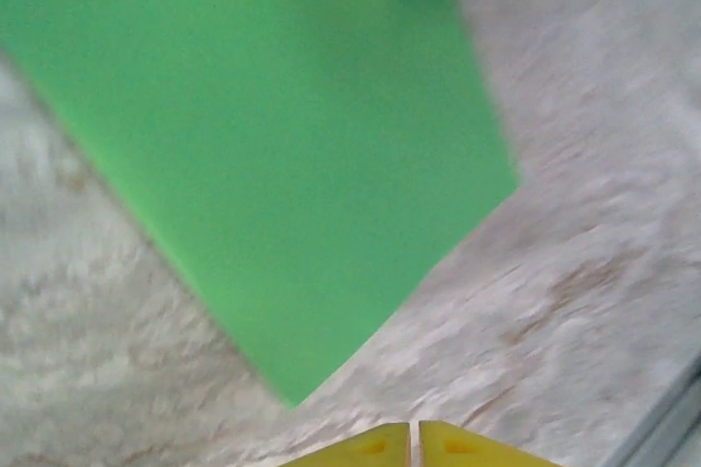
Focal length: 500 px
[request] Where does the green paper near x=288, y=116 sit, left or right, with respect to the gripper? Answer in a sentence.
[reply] Relative to my fingers, the green paper near x=288, y=116 is on my left.
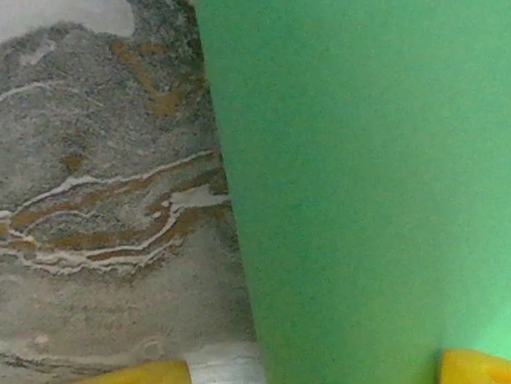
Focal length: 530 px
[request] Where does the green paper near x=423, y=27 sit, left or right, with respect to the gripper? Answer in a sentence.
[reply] Relative to my fingers, the green paper near x=423, y=27 is on my right.
